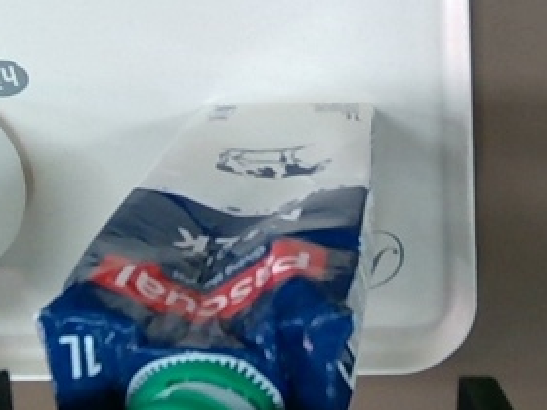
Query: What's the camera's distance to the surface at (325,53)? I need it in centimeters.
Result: 31.0 centimetres
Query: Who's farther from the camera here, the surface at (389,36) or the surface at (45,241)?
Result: the surface at (45,241)
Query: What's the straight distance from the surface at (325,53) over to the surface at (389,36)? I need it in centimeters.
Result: 2.8 centimetres
